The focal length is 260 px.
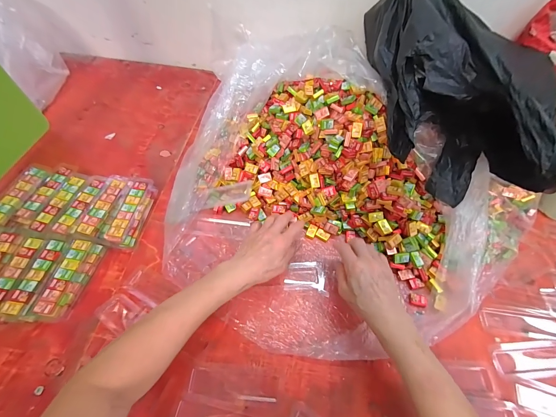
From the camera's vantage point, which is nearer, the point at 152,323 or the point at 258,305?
the point at 152,323

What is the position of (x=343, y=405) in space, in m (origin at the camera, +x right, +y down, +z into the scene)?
(0.092, 0.276, 0.371)

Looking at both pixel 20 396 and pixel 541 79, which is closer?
pixel 20 396

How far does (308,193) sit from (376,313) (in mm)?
231

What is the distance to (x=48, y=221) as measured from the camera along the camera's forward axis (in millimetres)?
484

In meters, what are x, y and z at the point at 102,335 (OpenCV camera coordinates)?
(-0.272, 0.196, 0.409)

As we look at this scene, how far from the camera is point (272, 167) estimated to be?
519mm

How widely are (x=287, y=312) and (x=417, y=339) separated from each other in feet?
0.620

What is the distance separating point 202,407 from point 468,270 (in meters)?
0.446

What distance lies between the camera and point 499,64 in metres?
0.402

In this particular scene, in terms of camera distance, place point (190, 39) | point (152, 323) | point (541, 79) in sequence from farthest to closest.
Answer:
point (190, 39)
point (541, 79)
point (152, 323)

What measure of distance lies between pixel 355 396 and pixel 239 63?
595mm

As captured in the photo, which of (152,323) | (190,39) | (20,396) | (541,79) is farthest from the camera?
(190,39)

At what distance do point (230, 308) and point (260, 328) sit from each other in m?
0.058

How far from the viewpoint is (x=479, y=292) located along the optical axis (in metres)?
0.450

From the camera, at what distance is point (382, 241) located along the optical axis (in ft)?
1.589

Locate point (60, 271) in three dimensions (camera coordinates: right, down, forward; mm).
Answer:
(-354, 102, 430)

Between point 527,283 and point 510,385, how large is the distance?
0.181 metres

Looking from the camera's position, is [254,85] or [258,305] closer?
[258,305]

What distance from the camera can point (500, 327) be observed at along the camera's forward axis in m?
0.429

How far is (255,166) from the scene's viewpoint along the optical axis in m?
0.518

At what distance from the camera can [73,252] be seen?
0.447 m

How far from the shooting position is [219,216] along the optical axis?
0.533m
